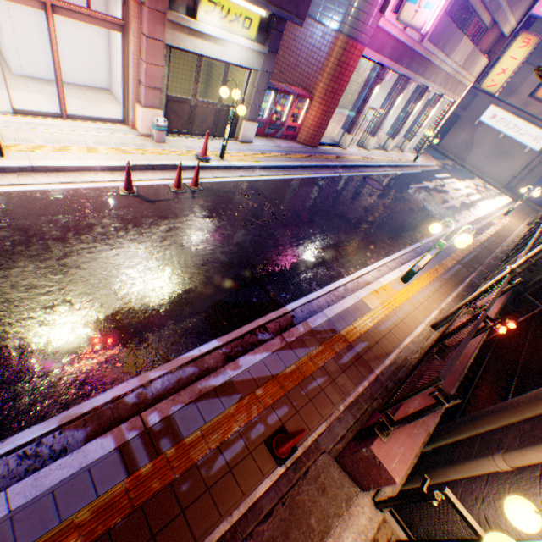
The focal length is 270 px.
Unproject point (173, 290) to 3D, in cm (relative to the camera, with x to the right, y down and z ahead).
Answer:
(-200, 41, 554)

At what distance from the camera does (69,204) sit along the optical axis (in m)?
6.11

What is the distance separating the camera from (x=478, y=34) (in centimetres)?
1867

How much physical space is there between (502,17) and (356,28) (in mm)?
12484

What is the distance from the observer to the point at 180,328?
5047 millimetres

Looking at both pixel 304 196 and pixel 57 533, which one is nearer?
pixel 57 533

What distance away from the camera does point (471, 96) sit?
27.9m

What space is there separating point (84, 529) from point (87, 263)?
4.06 meters

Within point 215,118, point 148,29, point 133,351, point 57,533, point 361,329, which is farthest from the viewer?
point 215,118

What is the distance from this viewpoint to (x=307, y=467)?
4.03 metres

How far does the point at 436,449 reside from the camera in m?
5.77

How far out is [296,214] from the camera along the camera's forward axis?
9453mm

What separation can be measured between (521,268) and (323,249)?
4.64 meters

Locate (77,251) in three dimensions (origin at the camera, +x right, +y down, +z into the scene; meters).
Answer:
(-3.84, -0.39, 5.37)

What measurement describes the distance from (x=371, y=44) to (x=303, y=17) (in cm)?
532

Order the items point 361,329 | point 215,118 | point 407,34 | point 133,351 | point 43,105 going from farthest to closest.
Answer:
point 407,34 > point 215,118 > point 43,105 > point 361,329 > point 133,351

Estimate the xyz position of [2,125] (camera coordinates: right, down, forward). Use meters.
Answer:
(-6.69, -3.63, 6.77)

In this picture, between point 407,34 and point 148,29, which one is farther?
point 407,34

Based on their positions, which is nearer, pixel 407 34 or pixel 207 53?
pixel 207 53

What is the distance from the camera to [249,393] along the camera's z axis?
4.47 m

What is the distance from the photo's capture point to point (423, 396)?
4406mm

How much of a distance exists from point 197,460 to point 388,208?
12.7 metres

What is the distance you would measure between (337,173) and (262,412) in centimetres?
1242
